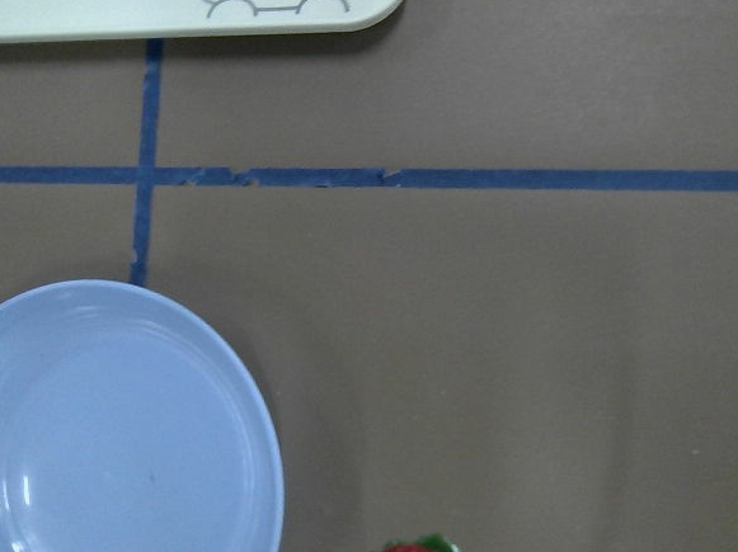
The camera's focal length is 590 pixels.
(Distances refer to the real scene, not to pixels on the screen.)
Input: dist point (250, 388) to point (201, 429)? A rough figure will do.
Output: 5 centimetres
Input: What depth does the camera see point (114, 345) at? A rough figure will do.
Output: Roughly 31 centimetres.
Input: quick check: point (544, 506) or point (169, 193) closer to cam?
Output: That's point (544, 506).
Input: Estimate the distance from the camera to point (250, 388). A rough figure will do.
Output: It's 27 centimetres away.
Input: what is distance between point (399, 259) and point (714, 536)
A rough figure will do.
Output: Close to 19 centimetres.
